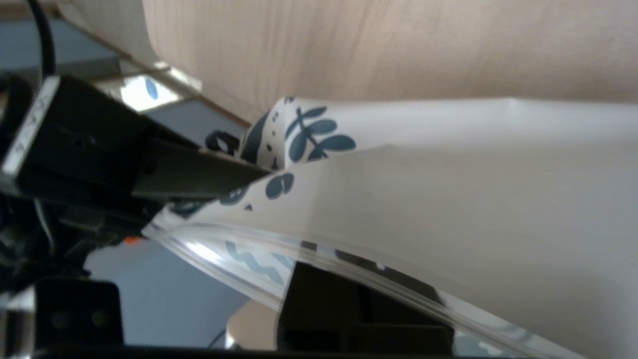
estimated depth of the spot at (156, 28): 30.2 cm
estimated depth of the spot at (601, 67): 11.2 cm
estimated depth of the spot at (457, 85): 14.4 cm
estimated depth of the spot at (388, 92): 16.8 cm
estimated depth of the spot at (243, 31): 22.2 cm
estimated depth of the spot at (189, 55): 28.1 cm
